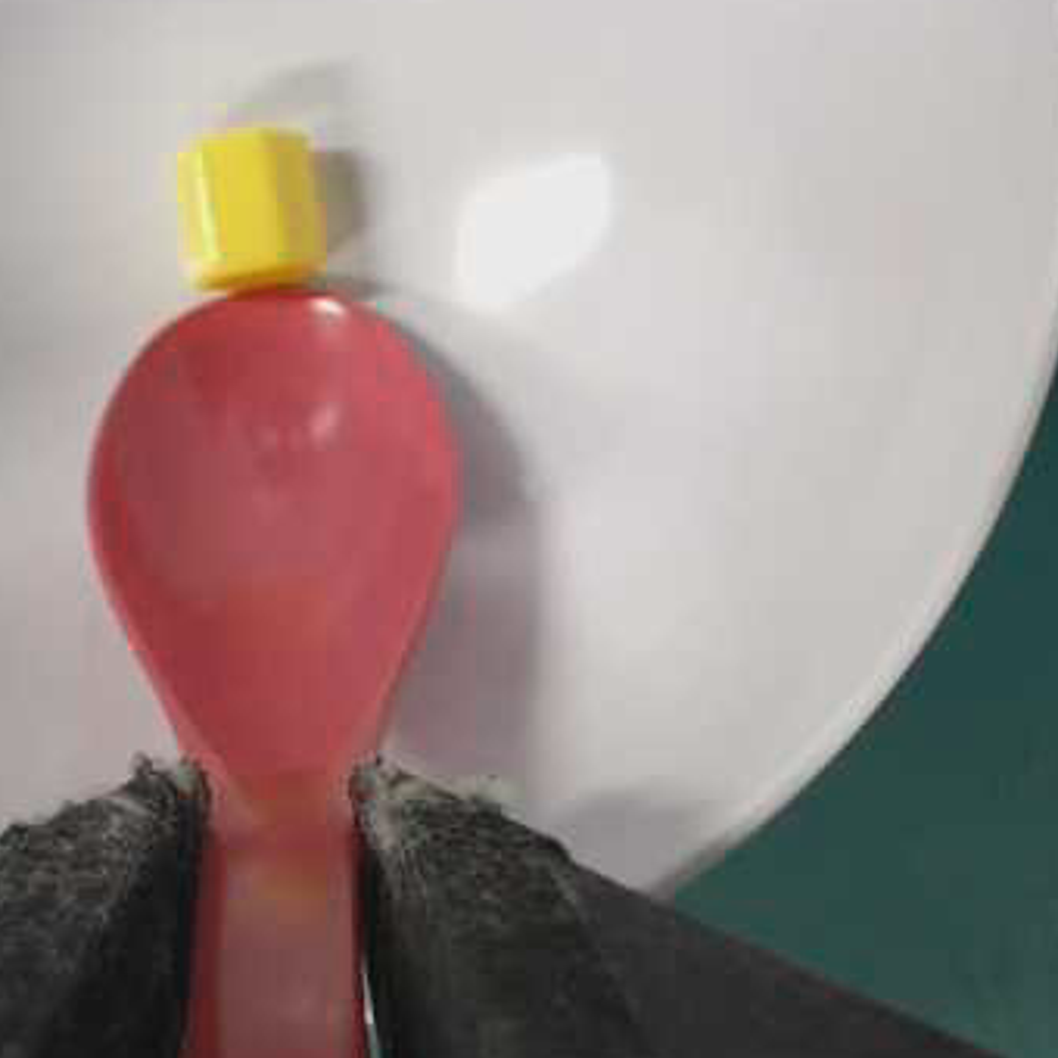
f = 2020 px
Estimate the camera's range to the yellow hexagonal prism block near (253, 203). approximately 20.7 cm
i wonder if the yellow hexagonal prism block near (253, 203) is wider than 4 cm no
